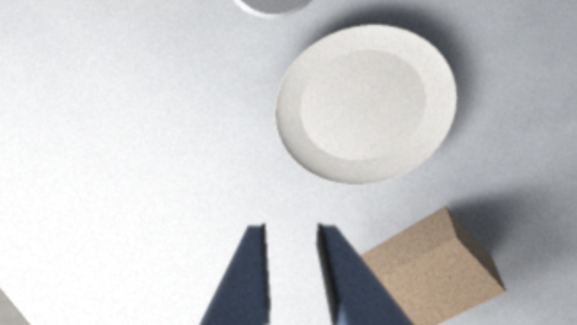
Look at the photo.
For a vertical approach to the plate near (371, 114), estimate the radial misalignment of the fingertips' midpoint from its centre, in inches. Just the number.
8

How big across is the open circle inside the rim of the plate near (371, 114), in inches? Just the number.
6

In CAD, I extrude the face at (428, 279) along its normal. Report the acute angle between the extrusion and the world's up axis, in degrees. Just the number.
0

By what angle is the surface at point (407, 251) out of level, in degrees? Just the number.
89

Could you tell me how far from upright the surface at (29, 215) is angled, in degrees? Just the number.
90

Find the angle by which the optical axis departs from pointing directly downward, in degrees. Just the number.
33

